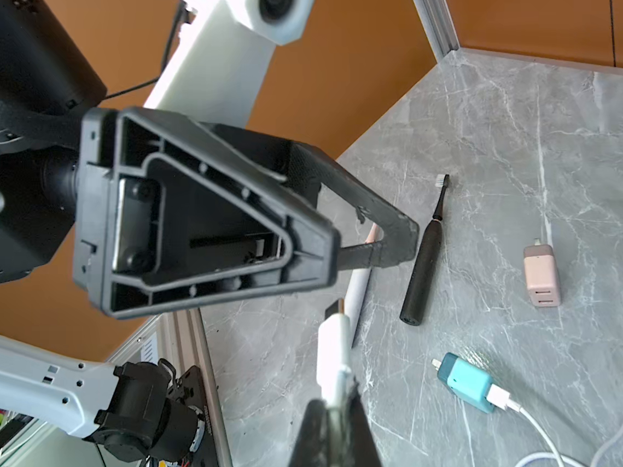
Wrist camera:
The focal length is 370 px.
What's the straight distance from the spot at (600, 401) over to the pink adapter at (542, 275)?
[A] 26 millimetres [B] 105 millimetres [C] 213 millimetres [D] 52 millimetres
B
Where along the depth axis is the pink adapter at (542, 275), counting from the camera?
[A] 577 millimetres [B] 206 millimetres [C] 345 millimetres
C
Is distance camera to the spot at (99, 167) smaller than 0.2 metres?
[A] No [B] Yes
B
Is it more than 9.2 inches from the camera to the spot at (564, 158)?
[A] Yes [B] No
A
